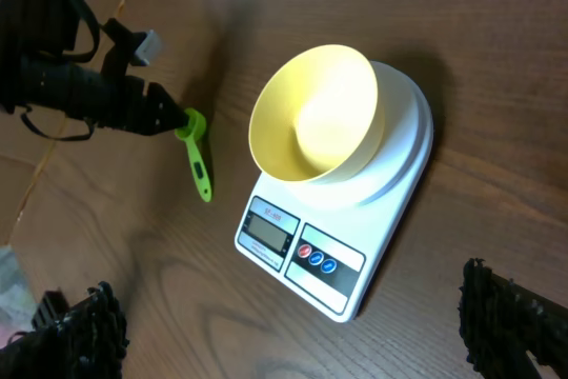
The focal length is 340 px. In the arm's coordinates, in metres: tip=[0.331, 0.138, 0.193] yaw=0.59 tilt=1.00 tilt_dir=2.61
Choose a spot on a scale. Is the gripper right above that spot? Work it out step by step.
Scale: at (316, 231)
Spot straight below the gripper: (438, 332)
Error right in the image ≈ -0.085 m
Error up in the image ≈ 0.086 m
Image right, in the arm's axes = (cos(yaw), sin(yaw)) = (cos(0.59), sin(0.59)) = (0.831, 0.556)
Image up, in the arm's axes = (-sin(yaw), cos(yaw)) = (-0.556, 0.831)
Move = error right · image right + error up · image up = -0.085 · (0.831, 0.556) + 0.086 · (-0.556, 0.831) = (-0.118, 0.024) m
Target = tip + move = (0.331, 0.138) + (-0.118, 0.024) = (0.213, 0.162) m
Distance to move = √((-0.118)² + 0.024²) = 0.120 m
Lined up (within 0.02 m)? 0.120 ≥ 0.02, so no
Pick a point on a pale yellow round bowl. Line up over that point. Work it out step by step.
Pale yellow round bowl: at (318, 119)
Spot straight below the gripper: (438, 332)
Error right in the image ≈ -0.062 m
Error up in the image ≈ 0.180 m
Image right, in the arm's axes = (cos(yaw), sin(yaw)) = (cos(0.59), sin(0.59)) = (0.831, 0.556)
Image up, in the arm's axes = (-sin(yaw), cos(yaw)) = (-0.556, 0.831)
Move = error right · image right + error up · image up = -0.062 · (0.831, 0.556) + 0.180 · (-0.556, 0.831) = (-0.152, 0.115) m
Target = tip + move = (0.331, 0.138) + (-0.152, 0.115) = (0.179, 0.253) m
Distance to move = √((-0.152)² + 0.115²) = 0.191 m
Lined up before moving (within 0.02 m)? 0.191 ≥ 0.02, so no
